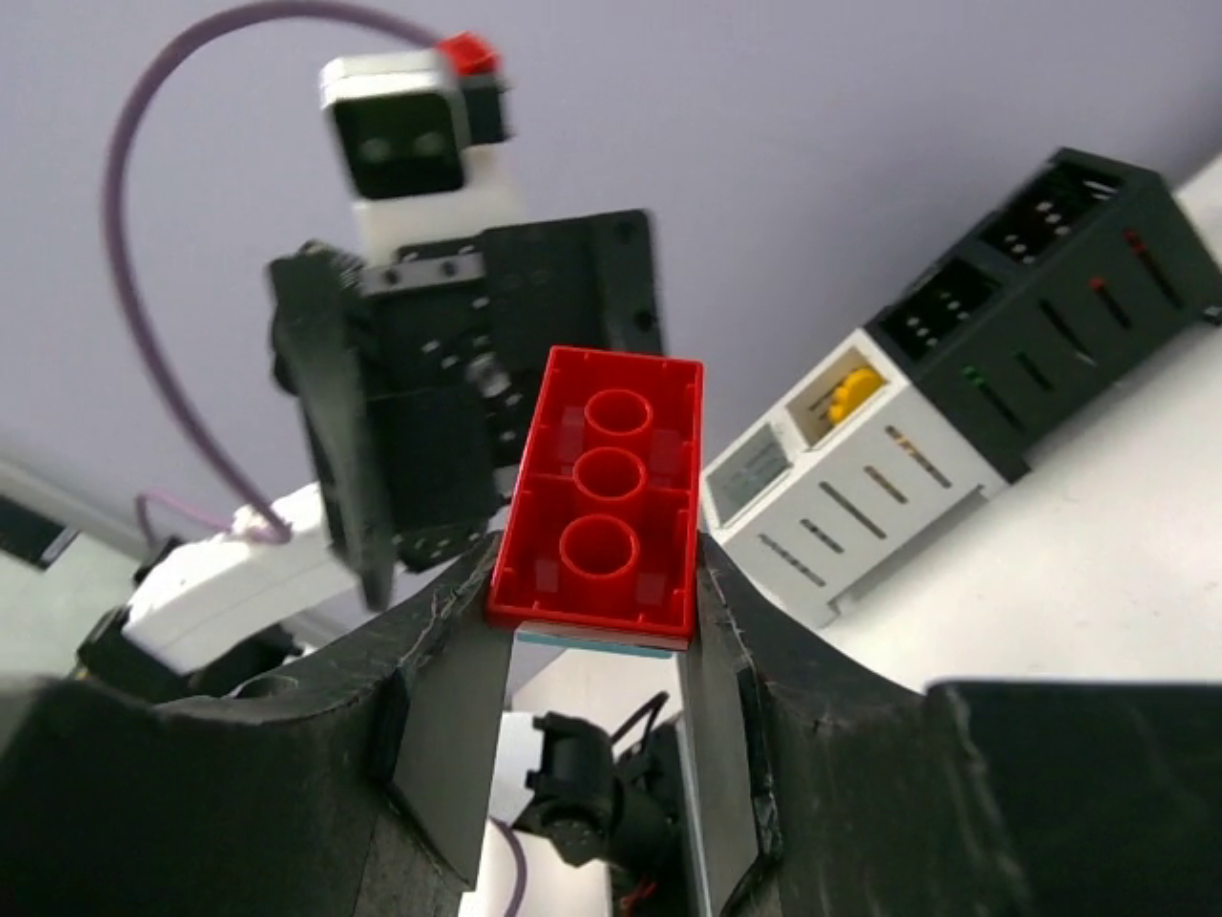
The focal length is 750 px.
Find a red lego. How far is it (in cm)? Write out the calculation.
Location: (596, 564)
Edge pixels: (518, 484), (696, 507)
Size in pixels = sqrt((696 - 518)**2 + (507 - 484)**2) = 179 px
True size ~ 3.2 cm
Distance = focal length * true size / size in pixels = 750 * 3.2 / 179 = 13.4 cm
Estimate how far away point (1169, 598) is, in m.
0.431
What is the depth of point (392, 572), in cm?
21.1
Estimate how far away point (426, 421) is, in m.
0.262
